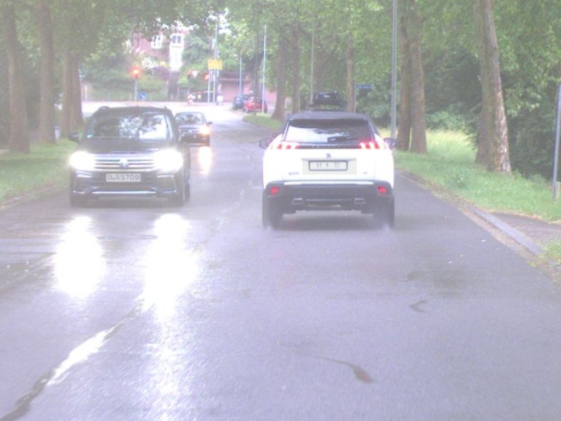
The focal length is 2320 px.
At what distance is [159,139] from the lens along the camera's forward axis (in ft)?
124

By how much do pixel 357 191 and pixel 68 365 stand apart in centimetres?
1583

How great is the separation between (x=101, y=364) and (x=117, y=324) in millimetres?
2600

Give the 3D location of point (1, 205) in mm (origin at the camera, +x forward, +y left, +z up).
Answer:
(36258, 4308, 86)

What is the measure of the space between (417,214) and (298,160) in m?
1.70

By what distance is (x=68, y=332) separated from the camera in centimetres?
1616

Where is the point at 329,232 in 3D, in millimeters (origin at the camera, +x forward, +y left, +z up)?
(29566, -616, -281)

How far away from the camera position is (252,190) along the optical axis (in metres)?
29.9

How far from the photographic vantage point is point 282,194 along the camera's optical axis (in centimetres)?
2982

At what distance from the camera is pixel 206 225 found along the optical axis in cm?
3099

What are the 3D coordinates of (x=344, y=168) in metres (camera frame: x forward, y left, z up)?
(29.76, -0.82, 0.53)

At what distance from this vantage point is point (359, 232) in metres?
29.3

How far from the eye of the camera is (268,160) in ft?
98.3

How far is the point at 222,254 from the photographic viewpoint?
82.0ft

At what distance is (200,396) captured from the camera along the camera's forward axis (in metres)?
12.6

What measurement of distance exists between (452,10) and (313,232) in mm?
43427
